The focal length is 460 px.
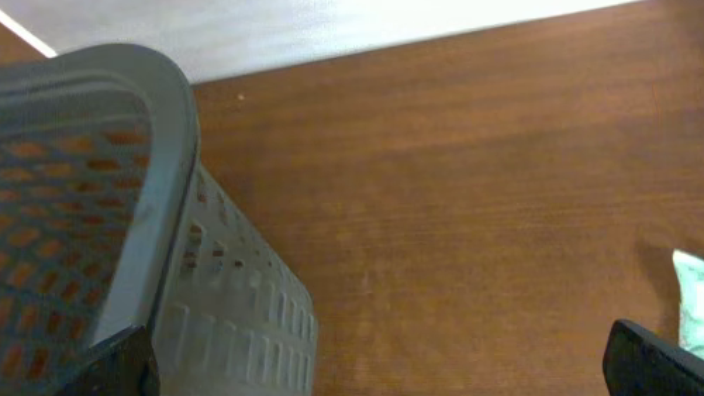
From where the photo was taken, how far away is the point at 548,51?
48.4 centimetres

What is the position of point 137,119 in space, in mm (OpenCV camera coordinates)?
(-106, -39, 233)

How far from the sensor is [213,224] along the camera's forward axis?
0.237 meters

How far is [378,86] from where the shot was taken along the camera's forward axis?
535 mm

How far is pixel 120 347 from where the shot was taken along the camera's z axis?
89mm

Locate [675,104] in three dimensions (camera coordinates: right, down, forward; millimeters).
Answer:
(310, -89, 414)

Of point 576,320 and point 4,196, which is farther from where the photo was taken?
point 576,320

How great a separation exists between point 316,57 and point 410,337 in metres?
0.367

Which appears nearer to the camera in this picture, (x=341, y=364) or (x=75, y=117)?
(x=75, y=117)

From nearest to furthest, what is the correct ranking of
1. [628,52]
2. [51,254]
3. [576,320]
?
[576,320]
[51,254]
[628,52]

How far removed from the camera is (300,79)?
578mm

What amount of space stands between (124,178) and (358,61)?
1.124ft

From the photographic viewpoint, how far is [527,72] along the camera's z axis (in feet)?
1.578

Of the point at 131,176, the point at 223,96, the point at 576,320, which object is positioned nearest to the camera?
the point at 131,176

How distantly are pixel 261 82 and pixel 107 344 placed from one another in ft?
1.787

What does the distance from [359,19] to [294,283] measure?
32.2 cm

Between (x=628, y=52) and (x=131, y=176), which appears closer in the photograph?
(x=131, y=176)

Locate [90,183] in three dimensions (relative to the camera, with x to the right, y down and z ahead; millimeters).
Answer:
(-171, -9, 310)

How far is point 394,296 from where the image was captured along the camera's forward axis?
423mm

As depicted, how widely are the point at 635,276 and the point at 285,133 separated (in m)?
0.392

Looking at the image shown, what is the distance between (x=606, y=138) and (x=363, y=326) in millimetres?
291

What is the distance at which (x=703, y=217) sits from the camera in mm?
366

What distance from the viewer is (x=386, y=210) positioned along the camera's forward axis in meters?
0.463
